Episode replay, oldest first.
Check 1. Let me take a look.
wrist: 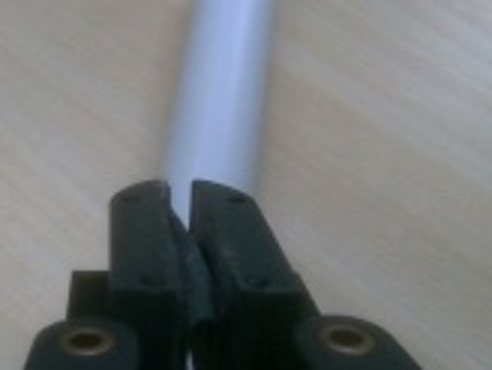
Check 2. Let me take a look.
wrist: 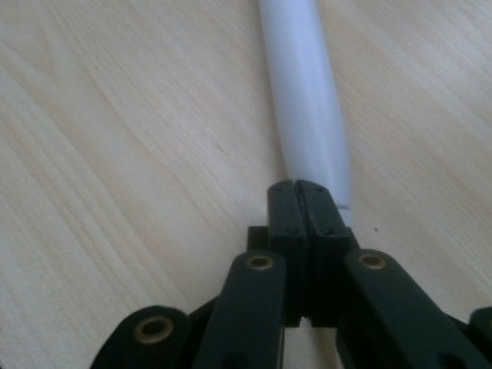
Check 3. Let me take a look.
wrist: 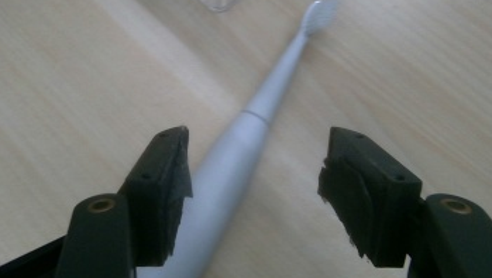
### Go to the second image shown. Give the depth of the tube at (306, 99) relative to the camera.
Its depth is about 11.3 cm.

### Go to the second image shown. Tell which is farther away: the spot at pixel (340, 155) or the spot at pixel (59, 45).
The spot at pixel (59, 45), it's more distant.

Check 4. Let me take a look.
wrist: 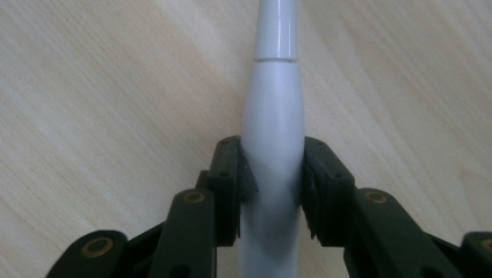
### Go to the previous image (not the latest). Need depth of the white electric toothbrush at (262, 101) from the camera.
Looks like 16.5 cm.

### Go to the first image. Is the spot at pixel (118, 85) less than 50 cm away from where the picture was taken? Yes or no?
Yes

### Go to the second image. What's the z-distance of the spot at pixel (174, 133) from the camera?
Depth: 13.6 cm.

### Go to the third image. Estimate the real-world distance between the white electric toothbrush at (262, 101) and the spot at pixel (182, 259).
Straight line: 8.7 cm.

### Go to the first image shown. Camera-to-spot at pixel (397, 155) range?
Roughly 20.4 cm from the viewpoint.

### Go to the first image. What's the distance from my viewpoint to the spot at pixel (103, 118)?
Its depth is about 19.7 cm.

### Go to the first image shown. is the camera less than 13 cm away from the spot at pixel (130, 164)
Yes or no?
No

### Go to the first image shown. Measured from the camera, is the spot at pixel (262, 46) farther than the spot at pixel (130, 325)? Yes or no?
Yes

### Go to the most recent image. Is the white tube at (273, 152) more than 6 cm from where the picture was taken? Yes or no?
Yes

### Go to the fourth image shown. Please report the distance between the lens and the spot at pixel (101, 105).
12.2 cm, roughly.

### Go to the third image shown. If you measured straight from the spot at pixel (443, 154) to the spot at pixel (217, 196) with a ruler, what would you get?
Just about 12.2 cm.

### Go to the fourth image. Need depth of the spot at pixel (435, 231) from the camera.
I'd estimate 13.7 cm.

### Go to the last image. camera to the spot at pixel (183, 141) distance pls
Around 12.5 cm.

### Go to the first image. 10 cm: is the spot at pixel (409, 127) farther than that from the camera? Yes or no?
Yes

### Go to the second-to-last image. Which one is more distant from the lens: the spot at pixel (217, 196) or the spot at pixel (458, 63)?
the spot at pixel (458, 63)

